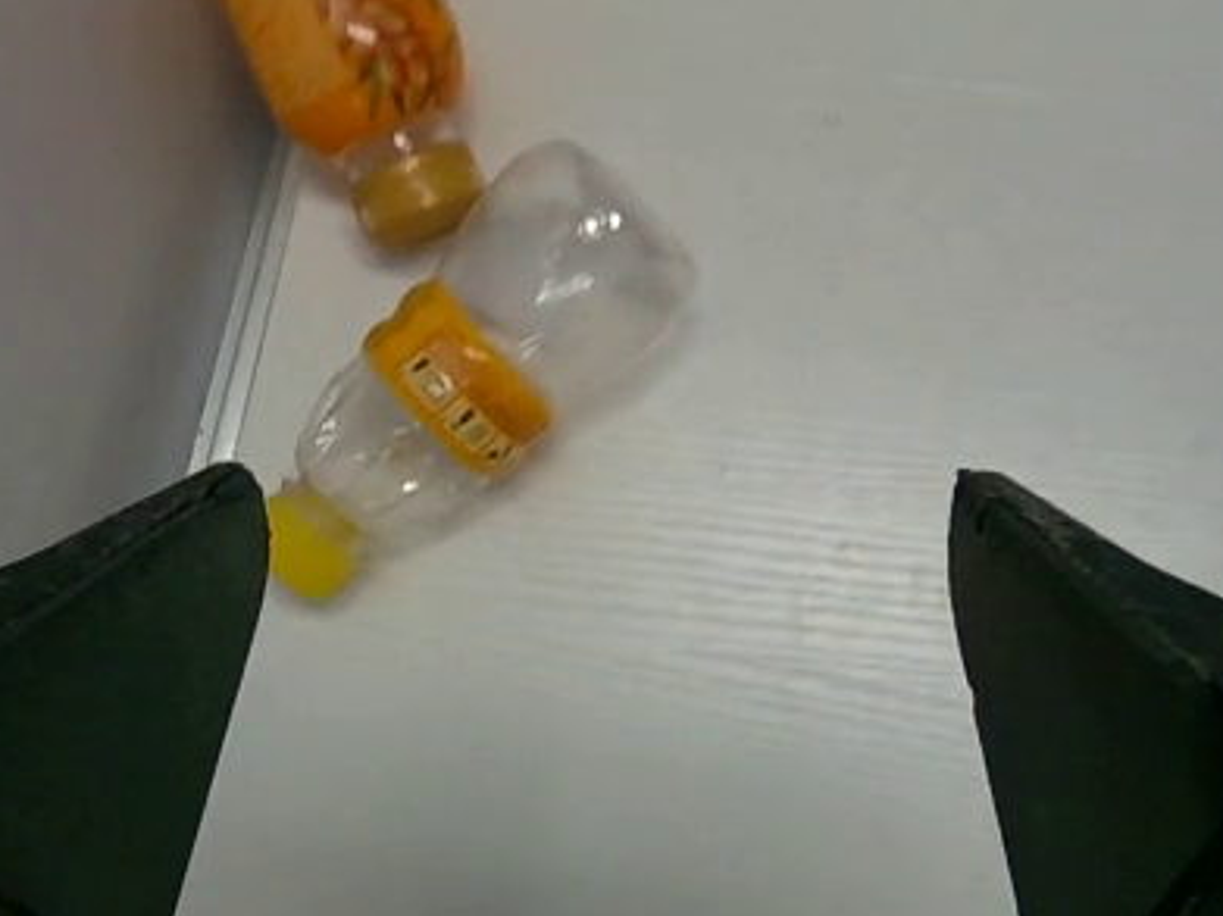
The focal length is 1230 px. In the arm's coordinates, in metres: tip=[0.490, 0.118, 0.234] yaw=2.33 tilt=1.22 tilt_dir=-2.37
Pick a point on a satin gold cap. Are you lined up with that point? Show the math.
Satin gold cap: at (408, 204)
Where the gripper would land, going straight down: (655, 662)
Gap right in the picture ≈ -0.073 m
Gap up in the picture ≈ 0.128 m
Picture right, in the arm's axes = (cos(yaw), sin(yaw)) = (cos(2.33), sin(2.33)) = (-0.688, 0.725)
Picture up, in the arm's axes = (-sin(yaw), cos(yaw)) = (-0.725, -0.688)
Move = gap right × picture right + gap up × picture up = -0.073 × (-0.688, 0.725) + 0.128 × (-0.725, -0.688) = (-0.043, -0.141) m
New position = tip + move = (0.490, 0.118) + (-0.043, -0.141) = (0.447, -0.023) m
Length of the move = √((-0.043)² + (-0.141)²) = 0.147 m
Lined up (within 0.02 m)? 0.147 ≥ 0.02, so no
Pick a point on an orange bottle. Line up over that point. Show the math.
Orange bottle: at (339, 17)
Where the gripper would land, going straight down: (655, 662)
Gap right in the picture ≈ -0.089 m
Gap up in the picture ≈ 0.174 m
Picture right, in the arm's axes = (cos(yaw), sin(yaw)) = (cos(2.33), sin(2.33)) = (-0.688, 0.725)
Picture up, in the arm's axes = (-sin(yaw), cos(yaw)) = (-0.725, -0.688)
Move = gap right × picture right + gap up × picture up = -0.089 × (-0.688, 0.725) + 0.174 × (-0.725, -0.688) = (-0.065, -0.184) m
New position = tip + move = (0.490, 0.118) + (-0.065, -0.184) = (0.425, -0.066) m
Length of the move = √((-0.065)² + (-0.184)²) = 0.195 m
Lined up before the move (within 0.02 m)? 0.195 ≥ 0.02, so no
